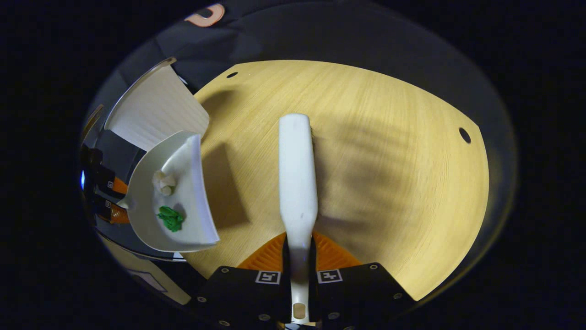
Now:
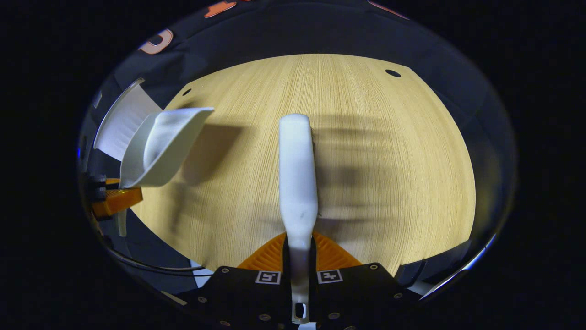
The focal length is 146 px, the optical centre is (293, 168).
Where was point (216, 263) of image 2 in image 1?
[224, 250]
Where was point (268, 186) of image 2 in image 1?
hidden
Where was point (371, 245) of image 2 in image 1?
hidden
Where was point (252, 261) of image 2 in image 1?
on the gripper
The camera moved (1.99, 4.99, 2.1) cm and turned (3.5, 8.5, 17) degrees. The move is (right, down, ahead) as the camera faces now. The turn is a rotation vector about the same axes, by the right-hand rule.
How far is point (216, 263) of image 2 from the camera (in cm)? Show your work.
Match in image 1: (224, 250)
Lens distortion: too large to triangulate
Depth by eye ≈ 15.6 cm
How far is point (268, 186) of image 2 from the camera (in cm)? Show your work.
Match in image 1: hidden, so can't triangulate
Depth by eye ≈ 18.6 cm
